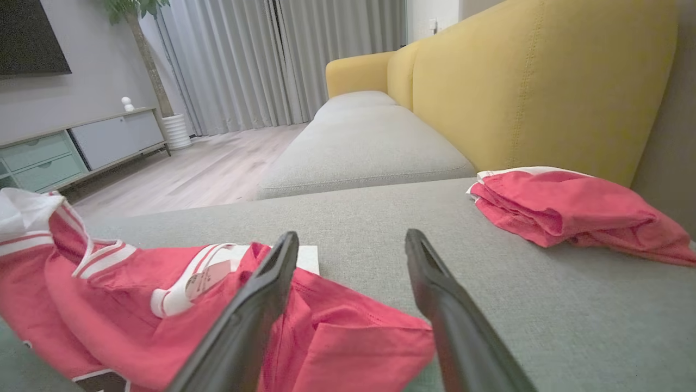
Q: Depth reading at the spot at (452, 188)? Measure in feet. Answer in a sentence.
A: The spot at (452, 188) sits about 1.4 ft away.
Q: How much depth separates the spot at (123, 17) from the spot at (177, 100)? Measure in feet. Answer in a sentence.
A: The spot at (177, 100) sits 2.6 ft further back.
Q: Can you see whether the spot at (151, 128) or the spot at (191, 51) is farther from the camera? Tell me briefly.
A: Probably the spot at (191, 51).
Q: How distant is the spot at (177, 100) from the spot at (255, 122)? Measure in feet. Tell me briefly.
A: ~3.2 ft
